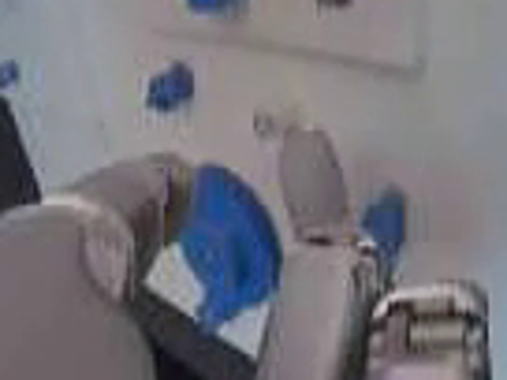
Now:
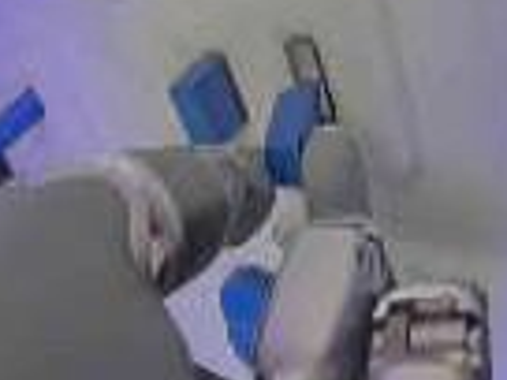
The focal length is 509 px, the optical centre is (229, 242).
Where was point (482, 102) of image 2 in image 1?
[501, 15]
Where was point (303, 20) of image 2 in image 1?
out of view
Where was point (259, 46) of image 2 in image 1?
out of view
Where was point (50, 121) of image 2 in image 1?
out of view
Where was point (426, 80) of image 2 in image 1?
out of view
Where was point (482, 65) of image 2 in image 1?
out of view
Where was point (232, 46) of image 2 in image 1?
out of view
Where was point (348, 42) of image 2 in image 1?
out of view
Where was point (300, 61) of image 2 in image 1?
out of view
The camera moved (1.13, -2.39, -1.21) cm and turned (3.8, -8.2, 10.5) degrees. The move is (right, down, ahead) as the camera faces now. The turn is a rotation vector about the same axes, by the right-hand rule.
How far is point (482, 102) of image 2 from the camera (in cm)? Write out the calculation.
Same point in image 1: (501, 15)
Lens distortion: too large to triangulate
Depth by eye: about 11.9 cm
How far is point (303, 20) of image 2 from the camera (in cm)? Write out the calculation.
Same point in image 1: out of view, so can't triangulate
Depth by eye: about 13.5 cm
